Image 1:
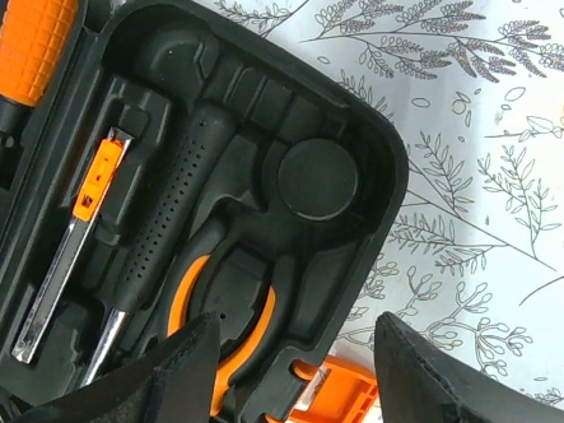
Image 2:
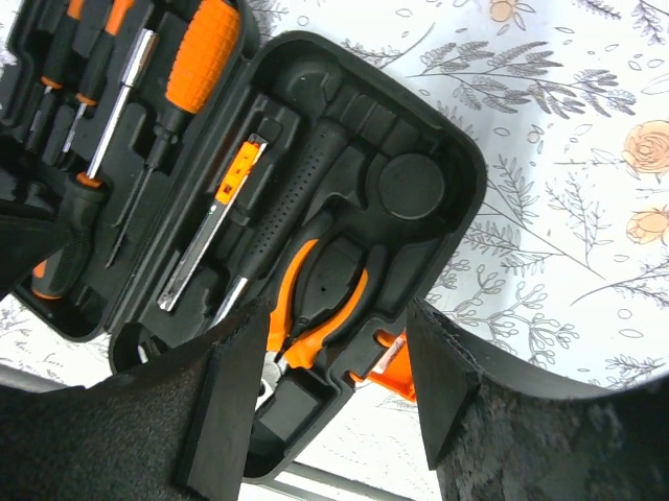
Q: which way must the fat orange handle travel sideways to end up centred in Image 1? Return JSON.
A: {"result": "right"}
